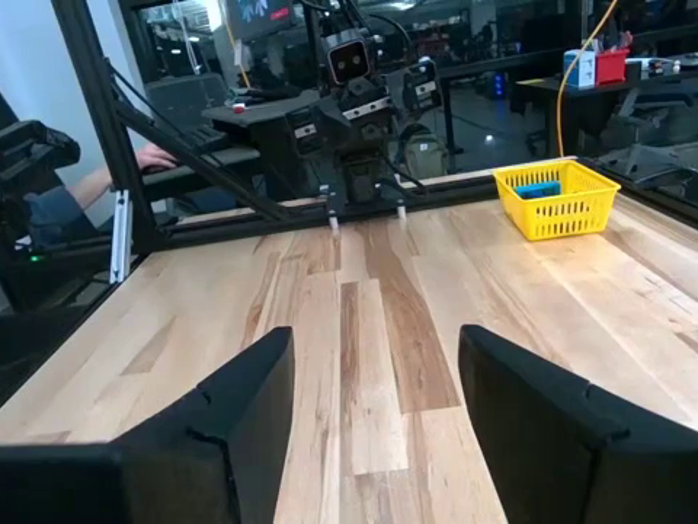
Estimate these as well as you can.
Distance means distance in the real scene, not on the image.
Can you measure the spot at (585, 67) to the spot at (431, 418)? No need to be exact. Answer: 260 cm
Can you measure the spot at (372, 32) to the spot at (454, 178)? No need to be exact. Answer: 32 cm
Can you measure the spot at (293, 467) to the spot at (470, 40)? No need to be exact. Answer: 337 cm
How far away from the viewer does the spot at (372, 32) sit? No need to be exact. Answer: 59 cm
Report the depth value at the spot at (470, 40). No need to be exact. Answer: 314 cm
what depth is the spot at (293, 467) at
No need to be exact. Answer: 31 cm
